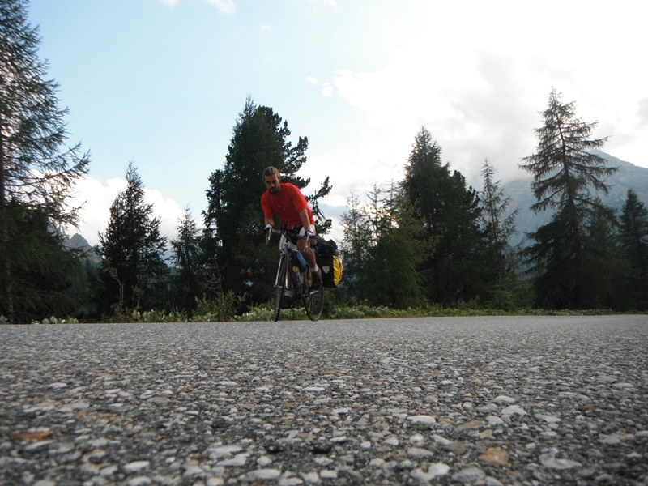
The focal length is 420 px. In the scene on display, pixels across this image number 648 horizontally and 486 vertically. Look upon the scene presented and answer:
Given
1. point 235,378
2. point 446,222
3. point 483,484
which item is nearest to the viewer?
point 483,484

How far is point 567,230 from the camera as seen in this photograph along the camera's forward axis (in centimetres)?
2831

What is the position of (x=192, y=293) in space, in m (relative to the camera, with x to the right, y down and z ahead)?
(-9.03, 3.47, 28.50)

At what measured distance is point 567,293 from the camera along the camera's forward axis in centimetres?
2833

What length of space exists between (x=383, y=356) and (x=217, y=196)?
27.9 meters

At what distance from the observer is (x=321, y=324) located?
732 centimetres

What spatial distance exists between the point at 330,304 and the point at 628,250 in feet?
155

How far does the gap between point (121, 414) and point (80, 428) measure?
202 mm

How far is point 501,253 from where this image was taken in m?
34.2

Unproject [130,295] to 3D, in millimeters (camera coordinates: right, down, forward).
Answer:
(-13429, 3617, 28750)

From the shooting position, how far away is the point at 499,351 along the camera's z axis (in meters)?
3.72

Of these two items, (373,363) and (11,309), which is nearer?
(373,363)

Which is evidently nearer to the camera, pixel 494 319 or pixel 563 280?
pixel 494 319

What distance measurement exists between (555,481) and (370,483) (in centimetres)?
57

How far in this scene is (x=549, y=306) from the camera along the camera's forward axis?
29.0m

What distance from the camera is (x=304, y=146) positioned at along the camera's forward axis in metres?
30.6

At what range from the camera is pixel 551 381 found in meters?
2.52

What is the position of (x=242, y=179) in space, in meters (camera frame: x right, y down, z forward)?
(-5.12, -4.00, 26.12)

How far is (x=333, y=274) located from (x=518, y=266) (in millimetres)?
26023

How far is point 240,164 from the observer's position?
26.1 m

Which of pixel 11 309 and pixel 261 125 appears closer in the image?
pixel 11 309

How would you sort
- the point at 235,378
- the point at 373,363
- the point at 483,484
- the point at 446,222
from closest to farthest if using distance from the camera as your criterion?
the point at 483,484, the point at 235,378, the point at 373,363, the point at 446,222

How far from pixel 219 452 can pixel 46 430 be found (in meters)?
0.70
